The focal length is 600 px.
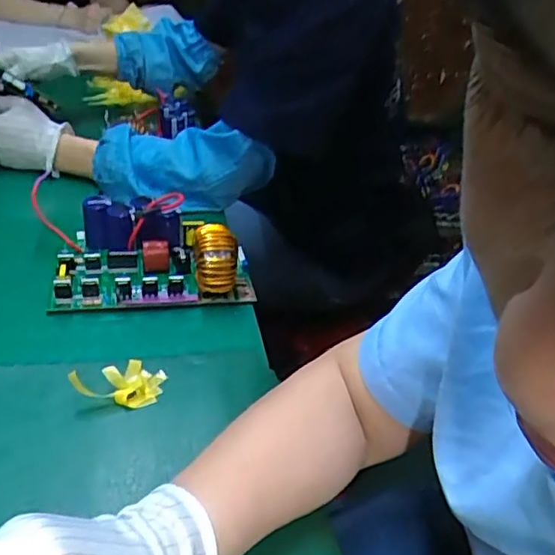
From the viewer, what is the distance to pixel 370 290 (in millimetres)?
1026

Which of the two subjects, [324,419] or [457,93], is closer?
[324,419]

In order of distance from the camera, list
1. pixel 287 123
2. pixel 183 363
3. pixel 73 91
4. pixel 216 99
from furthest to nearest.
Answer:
pixel 216 99 → pixel 73 91 → pixel 287 123 → pixel 183 363

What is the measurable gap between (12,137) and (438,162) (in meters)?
1.397

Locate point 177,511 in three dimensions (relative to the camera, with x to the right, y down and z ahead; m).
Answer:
(-0.050, 0.117, 0.299)

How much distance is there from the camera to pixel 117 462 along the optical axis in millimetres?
419

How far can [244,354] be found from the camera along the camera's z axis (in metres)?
0.528

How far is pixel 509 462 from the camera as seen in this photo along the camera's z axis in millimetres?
307

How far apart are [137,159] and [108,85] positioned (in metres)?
0.370

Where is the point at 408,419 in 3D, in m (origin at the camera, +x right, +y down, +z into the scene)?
(0.087, 0.094, 0.397)

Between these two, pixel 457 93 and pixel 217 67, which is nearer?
pixel 217 67

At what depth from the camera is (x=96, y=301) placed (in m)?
0.554

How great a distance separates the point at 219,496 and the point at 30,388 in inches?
8.79

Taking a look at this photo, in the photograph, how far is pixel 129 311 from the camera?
56.4 centimetres

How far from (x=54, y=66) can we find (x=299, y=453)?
0.740 meters

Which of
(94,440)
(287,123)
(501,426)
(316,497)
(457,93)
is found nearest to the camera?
(501,426)

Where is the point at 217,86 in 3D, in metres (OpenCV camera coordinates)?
(-0.111, -0.353, 1.104)

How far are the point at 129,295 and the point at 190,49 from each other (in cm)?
59.8

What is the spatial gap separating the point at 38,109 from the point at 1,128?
0.175 feet

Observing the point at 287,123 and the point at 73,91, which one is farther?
the point at 73,91

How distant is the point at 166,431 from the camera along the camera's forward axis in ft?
1.462

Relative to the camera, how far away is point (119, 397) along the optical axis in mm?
461

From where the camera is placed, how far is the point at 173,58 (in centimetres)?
100.6
